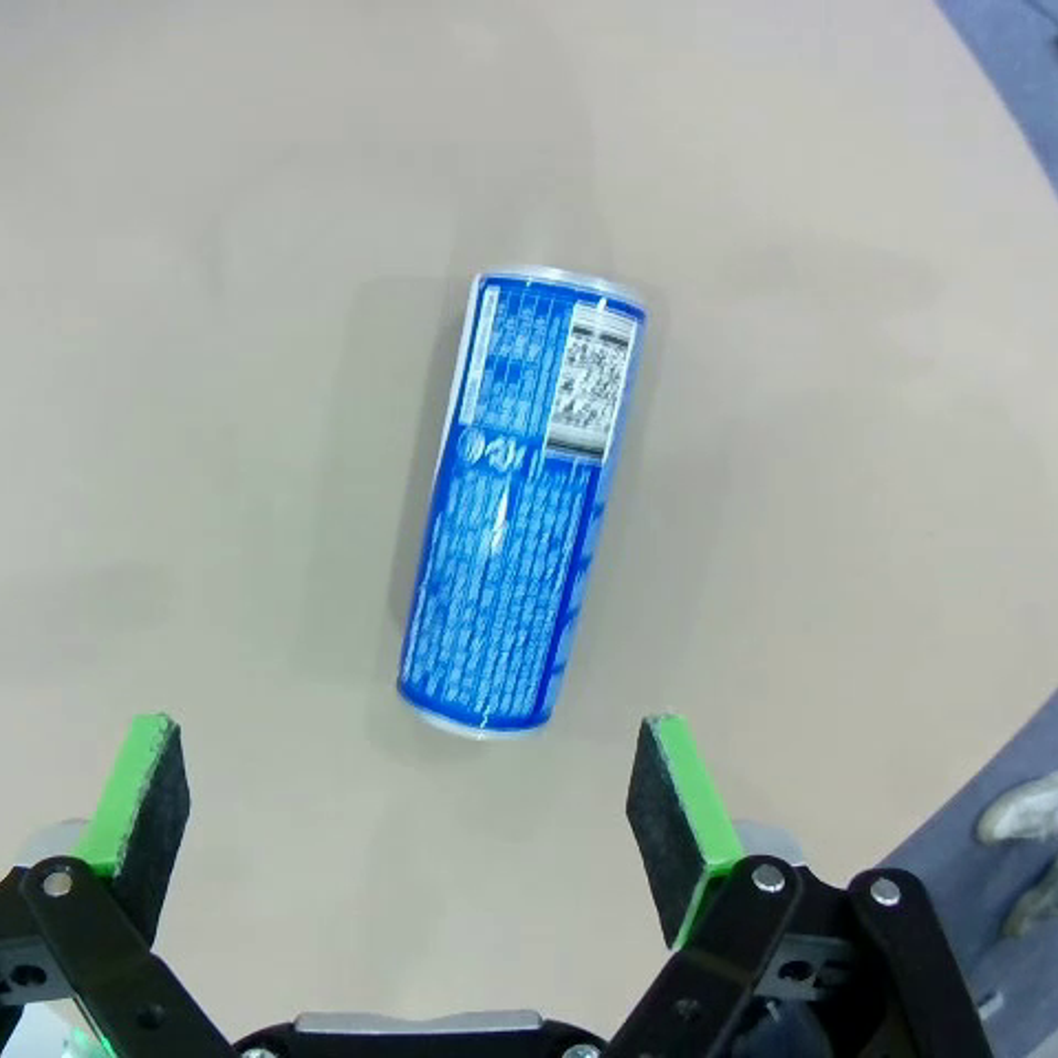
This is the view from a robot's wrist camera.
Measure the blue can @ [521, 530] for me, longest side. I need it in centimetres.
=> 13.5 centimetres or so.
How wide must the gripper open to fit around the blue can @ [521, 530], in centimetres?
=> I'd put it at 5.0 centimetres.
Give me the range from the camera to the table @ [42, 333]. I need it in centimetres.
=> The camera is 25.5 centimetres from the table @ [42, 333].
